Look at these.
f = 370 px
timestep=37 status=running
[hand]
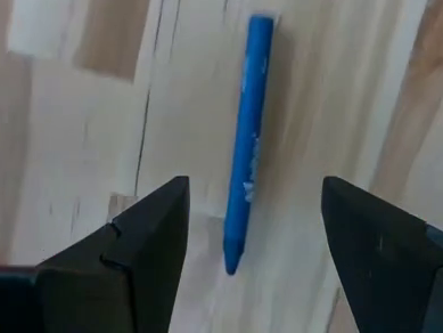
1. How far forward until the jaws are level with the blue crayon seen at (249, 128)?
approx. 1.8 centimetres
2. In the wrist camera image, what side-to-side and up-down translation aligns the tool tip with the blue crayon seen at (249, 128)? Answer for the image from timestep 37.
left by 0.3 centimetres, up by 1.5 centimetres
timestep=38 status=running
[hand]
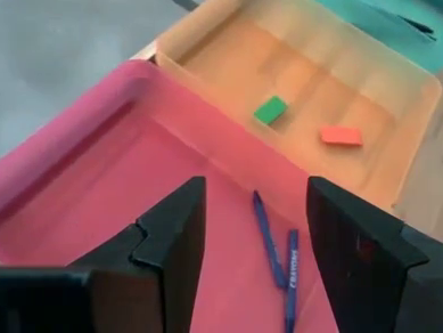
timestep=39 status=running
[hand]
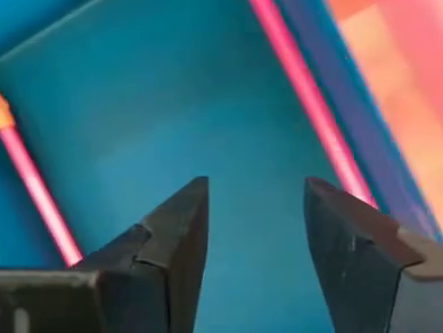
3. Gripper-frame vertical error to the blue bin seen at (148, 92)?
up by 0.7 centimetres
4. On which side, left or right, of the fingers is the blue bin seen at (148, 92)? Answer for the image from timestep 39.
left
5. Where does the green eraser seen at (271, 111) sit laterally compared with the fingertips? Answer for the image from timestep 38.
right by 3.4 centimetres
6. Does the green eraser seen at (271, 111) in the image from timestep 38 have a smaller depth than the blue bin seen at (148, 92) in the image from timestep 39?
no
